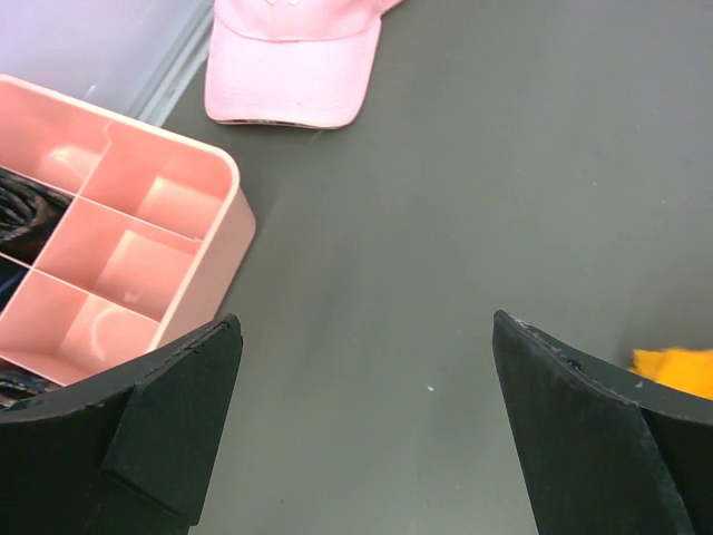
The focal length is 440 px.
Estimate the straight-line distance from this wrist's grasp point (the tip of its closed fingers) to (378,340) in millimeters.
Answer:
196

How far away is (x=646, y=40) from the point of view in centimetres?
41.0

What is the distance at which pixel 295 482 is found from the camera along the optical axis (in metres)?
0.316

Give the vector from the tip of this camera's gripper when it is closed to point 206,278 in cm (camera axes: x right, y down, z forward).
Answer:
(-10.9, -1.2, 15.3)

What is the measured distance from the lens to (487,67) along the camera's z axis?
0.409 m

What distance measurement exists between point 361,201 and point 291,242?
0.229 ft

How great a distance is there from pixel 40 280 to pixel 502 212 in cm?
35.8

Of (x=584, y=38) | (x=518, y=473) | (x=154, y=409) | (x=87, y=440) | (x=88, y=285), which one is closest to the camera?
(x=87, y=440)

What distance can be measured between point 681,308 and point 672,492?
0.345m

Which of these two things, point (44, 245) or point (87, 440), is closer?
point (87, 440)

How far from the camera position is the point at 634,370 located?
12.84 inches

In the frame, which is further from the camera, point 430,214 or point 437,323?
point 430,214

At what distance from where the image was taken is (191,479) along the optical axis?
108 millimetres

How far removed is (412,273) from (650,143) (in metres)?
0.243

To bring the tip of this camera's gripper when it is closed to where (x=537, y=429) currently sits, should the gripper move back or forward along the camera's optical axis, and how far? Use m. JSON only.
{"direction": "back", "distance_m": 0.040}

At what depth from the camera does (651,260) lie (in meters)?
0.350

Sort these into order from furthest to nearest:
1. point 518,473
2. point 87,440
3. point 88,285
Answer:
1. point 88,285
2. point 518,473
3. point 87,440

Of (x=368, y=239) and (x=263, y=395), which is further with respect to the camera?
(x=368, y=239)

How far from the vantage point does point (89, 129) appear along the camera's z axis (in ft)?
1.099

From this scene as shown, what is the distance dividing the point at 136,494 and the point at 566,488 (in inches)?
3.50

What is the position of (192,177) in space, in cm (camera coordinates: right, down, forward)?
(-14.0, -7.4, 35.7)

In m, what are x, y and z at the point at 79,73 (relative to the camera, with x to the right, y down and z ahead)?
(-0.263, -0.182, 0.401)

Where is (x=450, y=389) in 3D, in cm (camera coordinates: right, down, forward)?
(6.7, 9.2, 32.9)

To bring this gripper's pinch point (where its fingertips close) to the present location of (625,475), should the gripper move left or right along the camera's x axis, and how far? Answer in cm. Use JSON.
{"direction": "right", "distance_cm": 4.3}

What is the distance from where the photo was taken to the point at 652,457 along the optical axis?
0.214 ft

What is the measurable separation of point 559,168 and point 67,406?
39.2cm

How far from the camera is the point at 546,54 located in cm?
41.1
